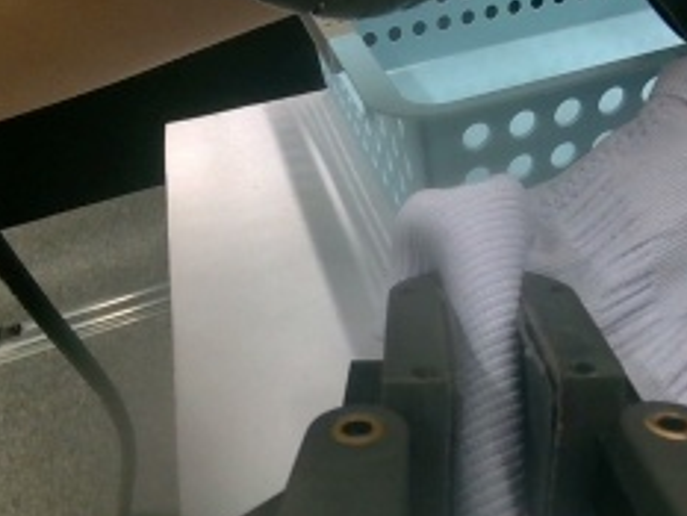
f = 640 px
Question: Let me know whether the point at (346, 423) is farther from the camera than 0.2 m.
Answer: No

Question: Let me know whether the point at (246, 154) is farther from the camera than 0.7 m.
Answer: No

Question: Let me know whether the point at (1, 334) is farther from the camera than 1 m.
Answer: Yes

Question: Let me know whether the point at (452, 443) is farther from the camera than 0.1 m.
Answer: No

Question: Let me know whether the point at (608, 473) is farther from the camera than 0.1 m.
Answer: No

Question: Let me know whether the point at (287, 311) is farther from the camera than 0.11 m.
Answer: Yes

